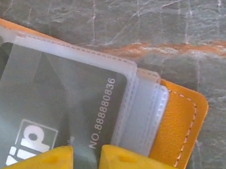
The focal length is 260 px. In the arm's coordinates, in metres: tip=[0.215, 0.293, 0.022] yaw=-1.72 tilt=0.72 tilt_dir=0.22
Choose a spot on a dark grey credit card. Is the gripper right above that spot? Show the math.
Dark grey credit card: at (66, 97)
Where the gripper would land: (89, 158)
Error right in the image: about -0.009 m
Error up in the image: about 0.022 m
Image right, in the arm's axes = (cos(yaw), sin(yaw)) = (cos(-1.72), sin(-1.72)) = (-0.149, -0.989)
Image up, in the arm's axes = (-sin(yaw), cos(yaw)) = (0.989, -0.149)
Move = error right * image right + error up * image up = -0.009 * (-0.149, -0.989) + 0.022 * (0.989, -0.149) = (0.023, 0.006) m
Goal = tip + move = (0.215, 0.293) + (0.023, 0.006) = (0.238, 0.299) m
Length of the move = sqrt(0.023^2 + 0.006^2) = 0.024 m
Lined up (within 0.02 m)? 0.024 >= 0.02, so no
